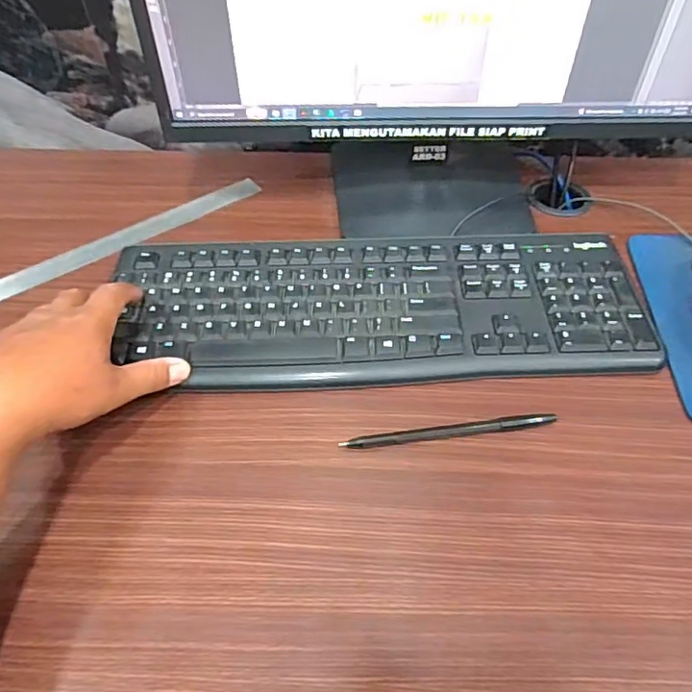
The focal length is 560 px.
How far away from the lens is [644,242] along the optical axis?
0.511 meters

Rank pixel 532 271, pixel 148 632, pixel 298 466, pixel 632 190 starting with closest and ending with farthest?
1. pixel 148 632
2. pixel 298 466
3. pixel 532 271
4. pixel 632 190

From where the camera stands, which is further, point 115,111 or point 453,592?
point 115,111

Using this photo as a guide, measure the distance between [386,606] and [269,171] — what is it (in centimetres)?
46.5

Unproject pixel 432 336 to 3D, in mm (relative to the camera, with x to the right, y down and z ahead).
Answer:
(67, -7, 423)

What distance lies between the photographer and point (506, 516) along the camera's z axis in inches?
13.78

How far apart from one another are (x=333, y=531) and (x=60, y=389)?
0.599ft

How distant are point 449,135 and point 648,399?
0.284 metres

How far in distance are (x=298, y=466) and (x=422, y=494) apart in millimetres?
84

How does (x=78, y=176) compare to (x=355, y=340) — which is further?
(x=78, y=176)

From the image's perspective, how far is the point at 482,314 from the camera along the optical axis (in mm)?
435

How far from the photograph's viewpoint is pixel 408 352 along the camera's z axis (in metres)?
0.419

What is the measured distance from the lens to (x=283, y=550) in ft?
1.128

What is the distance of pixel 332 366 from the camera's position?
41.9cm

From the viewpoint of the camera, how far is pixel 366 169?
0.589 meters

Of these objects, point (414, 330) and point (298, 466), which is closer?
point (298, 466)

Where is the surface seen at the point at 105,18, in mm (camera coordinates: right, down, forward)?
(-242, -331, 556)

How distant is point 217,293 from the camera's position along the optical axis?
45.7cm

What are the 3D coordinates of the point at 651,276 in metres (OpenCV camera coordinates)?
(0.272, -0.062, 0.486)

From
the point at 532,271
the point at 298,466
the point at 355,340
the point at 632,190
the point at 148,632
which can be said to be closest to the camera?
the point at 148,632

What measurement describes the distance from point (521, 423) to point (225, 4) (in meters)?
0.387

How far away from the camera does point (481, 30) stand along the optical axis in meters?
0.440

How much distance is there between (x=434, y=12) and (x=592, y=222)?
24.4 cm
